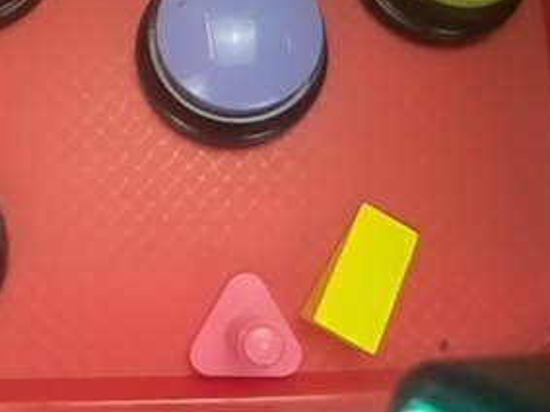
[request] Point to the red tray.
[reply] x=88, y=224
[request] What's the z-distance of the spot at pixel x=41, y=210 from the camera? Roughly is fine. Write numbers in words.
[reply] Twenty-eight centimetres
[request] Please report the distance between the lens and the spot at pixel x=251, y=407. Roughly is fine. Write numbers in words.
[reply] Twenty-seven centimetres
